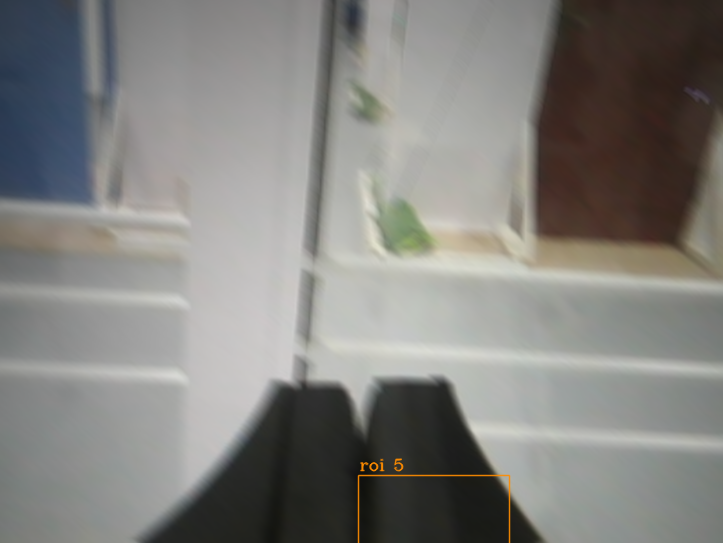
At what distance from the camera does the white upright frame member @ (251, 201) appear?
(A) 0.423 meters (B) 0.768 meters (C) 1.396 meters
A
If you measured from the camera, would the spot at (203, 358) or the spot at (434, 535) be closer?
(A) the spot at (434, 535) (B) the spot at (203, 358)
A
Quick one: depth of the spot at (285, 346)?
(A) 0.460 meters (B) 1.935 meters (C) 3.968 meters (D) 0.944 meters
A
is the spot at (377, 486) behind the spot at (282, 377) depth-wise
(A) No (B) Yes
A
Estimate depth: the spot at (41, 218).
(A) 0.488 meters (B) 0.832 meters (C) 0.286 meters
A
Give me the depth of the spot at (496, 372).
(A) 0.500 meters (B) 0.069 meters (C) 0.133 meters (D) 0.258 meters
A
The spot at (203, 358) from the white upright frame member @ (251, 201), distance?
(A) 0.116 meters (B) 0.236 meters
A
